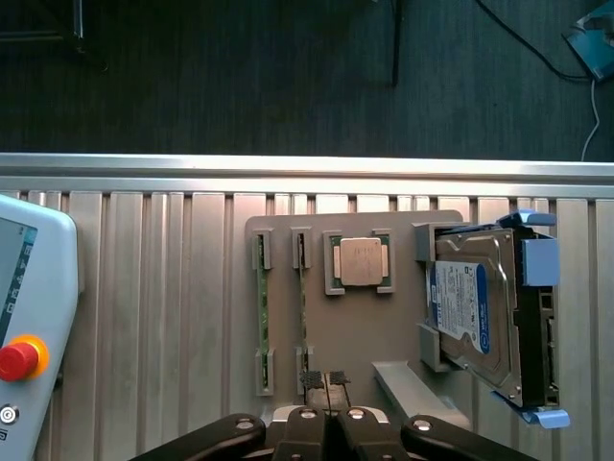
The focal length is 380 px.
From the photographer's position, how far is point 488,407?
36.2 centimetres

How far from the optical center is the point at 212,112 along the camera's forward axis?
1.226 m

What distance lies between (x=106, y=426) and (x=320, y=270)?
25.1 centimetres

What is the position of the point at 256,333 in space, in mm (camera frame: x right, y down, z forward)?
(-47, 93, 358)

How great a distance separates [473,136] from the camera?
1257mm

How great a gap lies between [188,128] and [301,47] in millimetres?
463

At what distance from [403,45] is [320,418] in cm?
139.8

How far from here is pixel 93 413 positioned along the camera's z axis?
35.4 centimetres

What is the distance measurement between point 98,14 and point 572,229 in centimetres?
147.5

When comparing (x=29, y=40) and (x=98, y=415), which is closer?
(x=98, y=415)

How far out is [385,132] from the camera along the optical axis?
49.06 inches

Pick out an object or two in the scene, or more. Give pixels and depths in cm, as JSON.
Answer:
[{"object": "red button", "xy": [19, 358], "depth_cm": 29.8}, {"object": "ram", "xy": [300, 307], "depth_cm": 35.4}, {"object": "hard drive", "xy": [479, 317], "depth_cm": 25.1}, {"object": "grey holder", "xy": [335, 335], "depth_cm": 35.5}, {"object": "pendant", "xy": [29, 289], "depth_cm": 32.0}]

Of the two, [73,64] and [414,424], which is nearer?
[414,424]

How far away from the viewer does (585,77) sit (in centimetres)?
130.1

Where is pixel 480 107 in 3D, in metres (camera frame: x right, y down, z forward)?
(0.588, -0.432, 1.268)

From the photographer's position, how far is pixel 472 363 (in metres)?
0.264

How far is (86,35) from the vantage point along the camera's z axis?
1.182 meters

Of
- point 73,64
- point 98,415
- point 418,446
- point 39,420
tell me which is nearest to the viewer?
point 418,446
